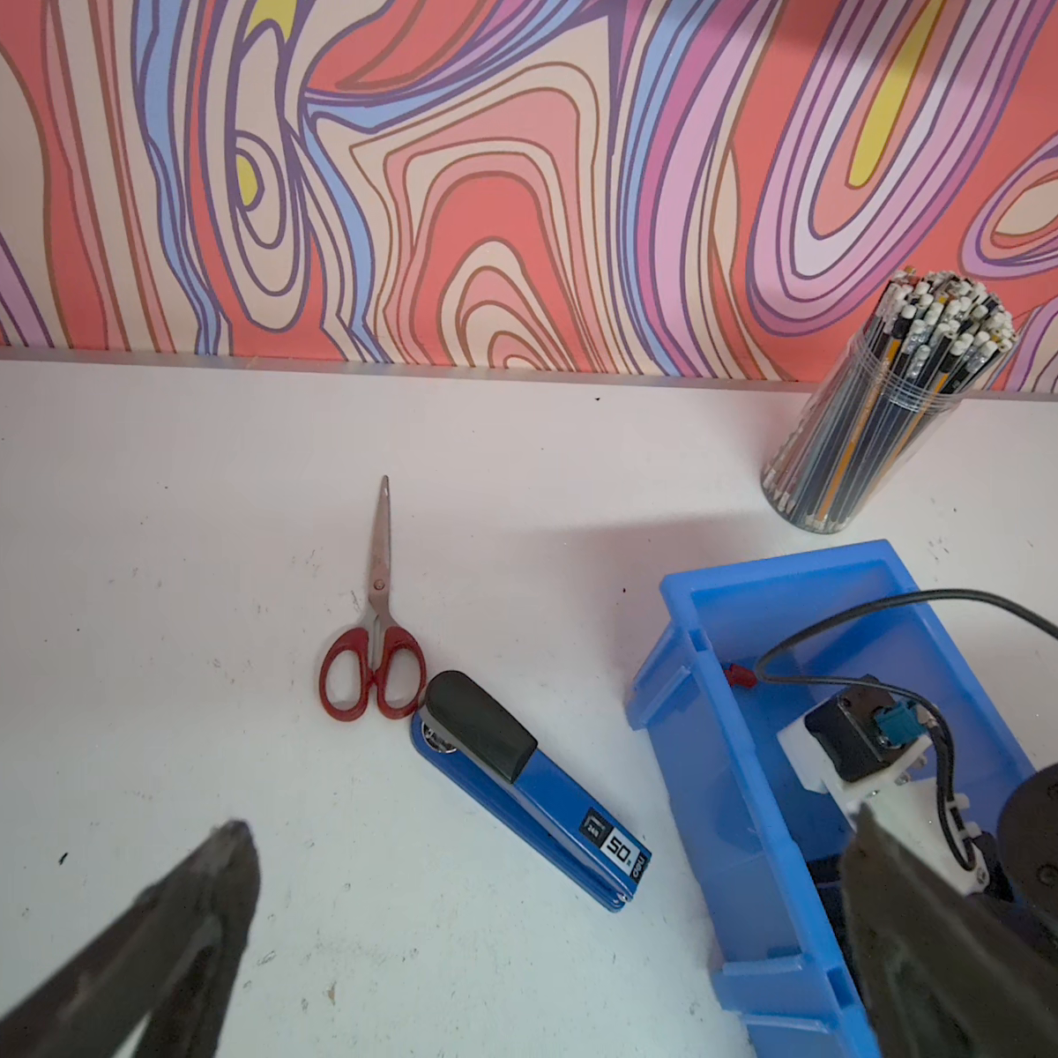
Say which is more distant from the camera: the blue stapler seen at [477, 743] or the blue bin seen at [753, 824].
blue stapler
The blue stapler seen at [477, 743]: how long? (Unit: centimetres) Leave out the unit.
14.2
Q: distance between the blue stapler seen at [477, 743] and the blue bin seen at [753, 824]? (Unit: centimetres) Leave out the unit.
13.4
